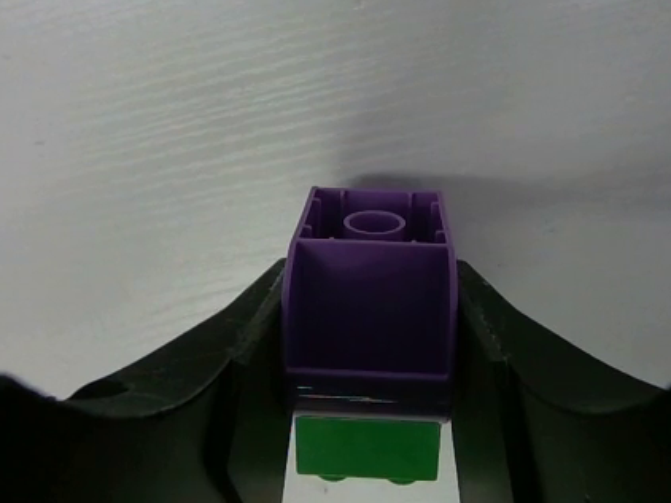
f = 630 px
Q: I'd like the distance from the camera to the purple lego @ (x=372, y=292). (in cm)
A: 11.8 centimeters.
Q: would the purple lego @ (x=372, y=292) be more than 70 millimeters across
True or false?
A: False.
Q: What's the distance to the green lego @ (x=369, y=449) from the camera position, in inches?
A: 5.1 inches.
